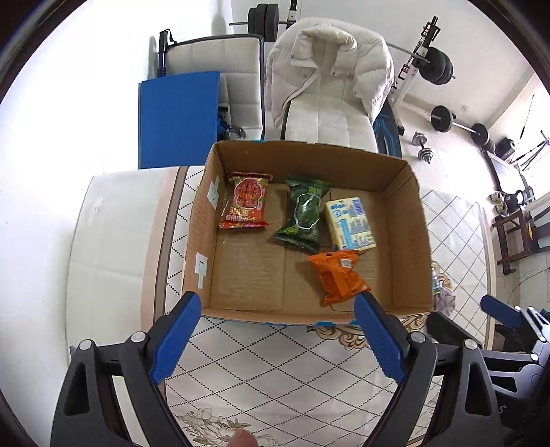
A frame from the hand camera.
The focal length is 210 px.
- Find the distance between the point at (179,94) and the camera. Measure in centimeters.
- 54.2 cm
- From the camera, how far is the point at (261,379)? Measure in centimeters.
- 29.1 cm
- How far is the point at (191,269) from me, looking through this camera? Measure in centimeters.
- 25.5 cm
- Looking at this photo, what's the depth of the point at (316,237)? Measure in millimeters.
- 335 mm
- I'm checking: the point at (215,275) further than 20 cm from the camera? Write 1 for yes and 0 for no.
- 1
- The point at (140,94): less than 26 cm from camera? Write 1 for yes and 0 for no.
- 0
